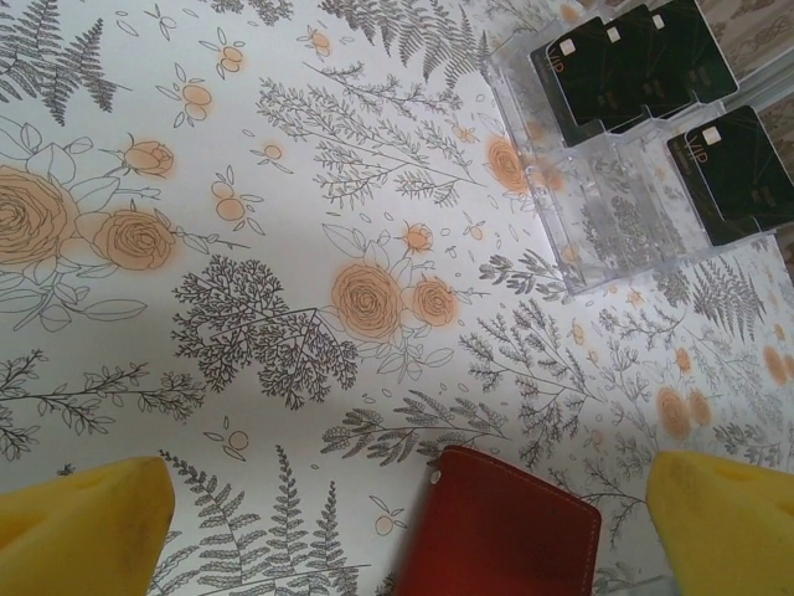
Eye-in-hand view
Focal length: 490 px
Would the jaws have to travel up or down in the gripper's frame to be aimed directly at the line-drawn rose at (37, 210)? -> up
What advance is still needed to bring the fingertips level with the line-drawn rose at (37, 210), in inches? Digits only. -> 4.1
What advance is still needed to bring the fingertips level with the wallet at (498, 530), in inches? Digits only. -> 3.1
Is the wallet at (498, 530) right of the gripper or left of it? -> right
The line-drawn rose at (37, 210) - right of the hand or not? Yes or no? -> no
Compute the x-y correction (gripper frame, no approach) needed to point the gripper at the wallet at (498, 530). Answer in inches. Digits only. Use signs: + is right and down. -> 1.6, 4.6
